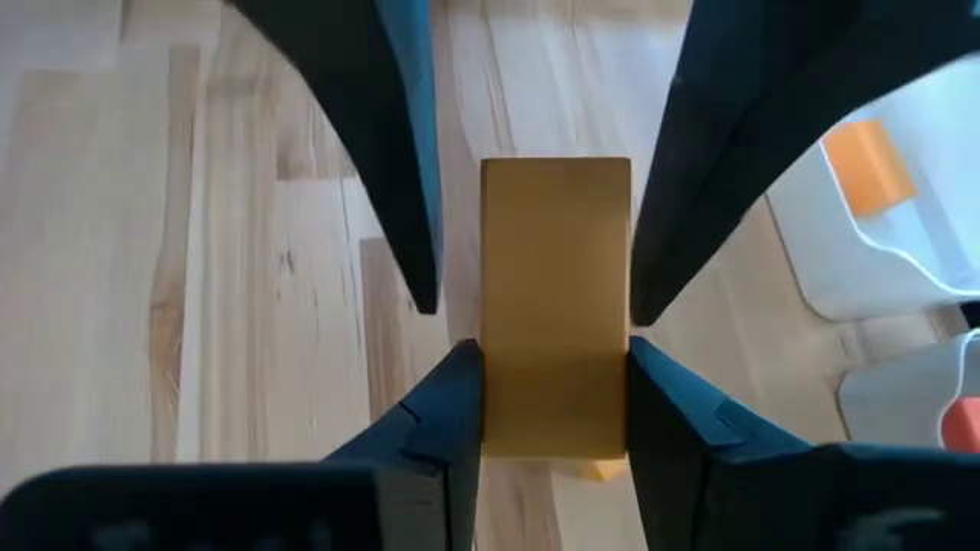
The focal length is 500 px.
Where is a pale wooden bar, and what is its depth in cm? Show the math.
Location: (555, 291)
Edges: (555, 158), (555, 456)
Size in the image = 456 − 158 = 298 px
True size ≈ 5.8 cm
Distance from the camera = focal length × true size / size in the image = 500 × 5.8 / 298 = 9.7 cm
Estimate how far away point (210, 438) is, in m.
0.233
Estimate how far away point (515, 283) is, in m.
0.096
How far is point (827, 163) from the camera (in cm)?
29.9
